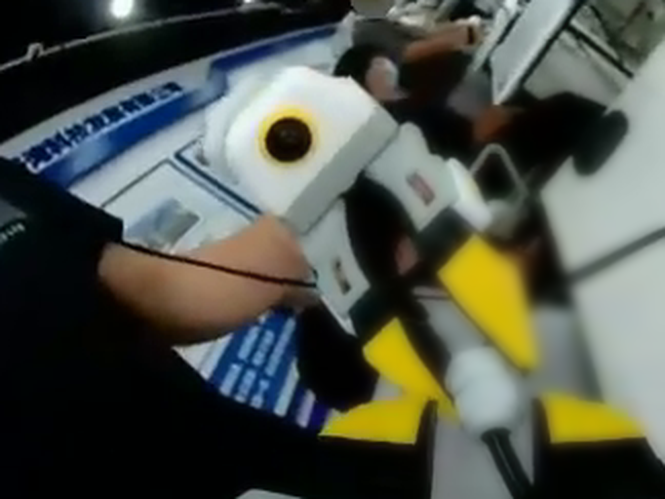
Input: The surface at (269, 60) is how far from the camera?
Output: 8.9 ft
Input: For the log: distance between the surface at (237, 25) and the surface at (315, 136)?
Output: 9.9 ft
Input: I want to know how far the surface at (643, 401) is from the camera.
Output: 0.8 ft
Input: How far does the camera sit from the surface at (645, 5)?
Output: 5.4 ft
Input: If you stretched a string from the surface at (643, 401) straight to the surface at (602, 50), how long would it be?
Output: 5.4 ft
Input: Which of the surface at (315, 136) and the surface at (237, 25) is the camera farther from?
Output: The surface at (237, 25)
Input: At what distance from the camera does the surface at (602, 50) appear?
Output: 4.4 ft
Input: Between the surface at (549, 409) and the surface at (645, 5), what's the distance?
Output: 8.7 ft
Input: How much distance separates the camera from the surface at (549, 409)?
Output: 0.3 ft
